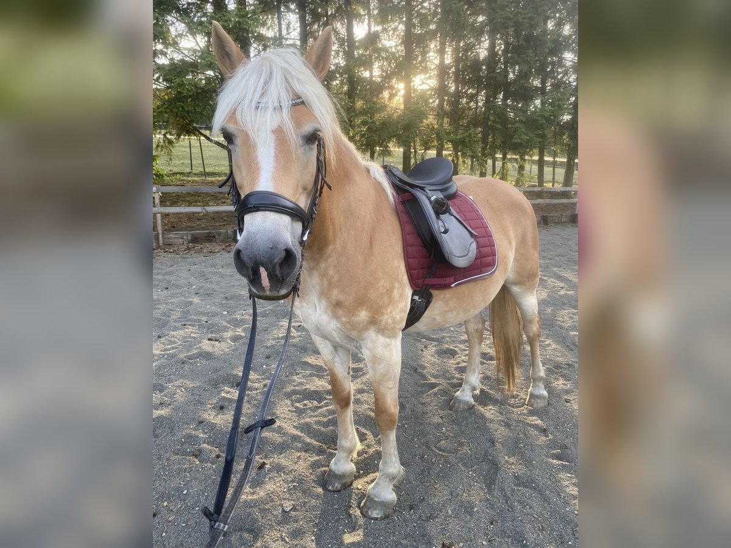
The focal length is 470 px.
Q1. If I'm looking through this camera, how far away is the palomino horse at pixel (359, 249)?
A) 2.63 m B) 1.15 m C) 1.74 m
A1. C

